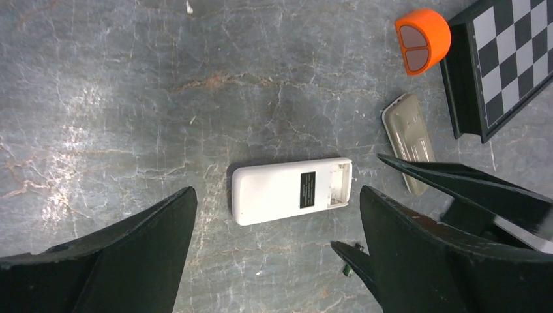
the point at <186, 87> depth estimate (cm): 23
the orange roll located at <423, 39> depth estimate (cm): 29
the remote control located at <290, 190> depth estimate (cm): 27
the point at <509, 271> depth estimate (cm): 5
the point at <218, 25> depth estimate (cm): 23
